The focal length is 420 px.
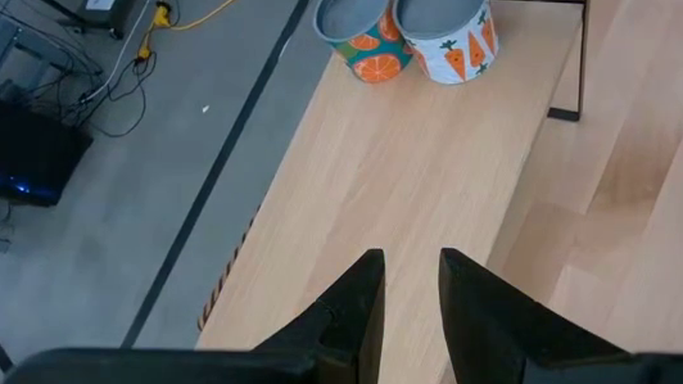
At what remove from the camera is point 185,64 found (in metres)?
2.338

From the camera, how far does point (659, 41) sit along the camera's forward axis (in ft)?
1.247

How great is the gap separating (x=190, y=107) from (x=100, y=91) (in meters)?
0.867

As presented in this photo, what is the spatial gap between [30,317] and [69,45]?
176.3 centimetres

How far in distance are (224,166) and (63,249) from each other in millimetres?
1126

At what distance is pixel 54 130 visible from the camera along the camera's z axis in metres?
2.451

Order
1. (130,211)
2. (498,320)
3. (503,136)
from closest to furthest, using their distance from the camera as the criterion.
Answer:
(498,320)
(503,136)
(130,211)

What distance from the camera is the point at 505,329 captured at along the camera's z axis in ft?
0.207

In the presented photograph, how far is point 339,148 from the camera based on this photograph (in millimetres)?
345

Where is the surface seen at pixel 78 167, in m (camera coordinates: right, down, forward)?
(-1.524, -0.142, 2.516)

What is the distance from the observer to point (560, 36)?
0.281m

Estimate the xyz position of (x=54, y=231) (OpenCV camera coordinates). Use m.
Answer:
(-1.597, 0.223, 2.419)

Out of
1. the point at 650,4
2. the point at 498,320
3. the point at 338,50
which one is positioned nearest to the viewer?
the point at 498,320

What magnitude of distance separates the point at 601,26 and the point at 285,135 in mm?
1469

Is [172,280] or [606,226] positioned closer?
[606,226]

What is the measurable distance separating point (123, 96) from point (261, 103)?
111.1 cm

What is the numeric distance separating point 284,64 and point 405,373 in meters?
1.848

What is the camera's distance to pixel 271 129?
1.846 meters

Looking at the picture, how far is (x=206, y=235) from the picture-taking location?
182.9 centimetres

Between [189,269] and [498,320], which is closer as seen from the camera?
[498,320]

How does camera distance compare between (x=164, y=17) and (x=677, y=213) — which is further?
(x=164, y=17)

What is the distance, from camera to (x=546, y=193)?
0.391 meters

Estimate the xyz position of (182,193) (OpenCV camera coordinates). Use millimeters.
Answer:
(-738, 6, 1999)
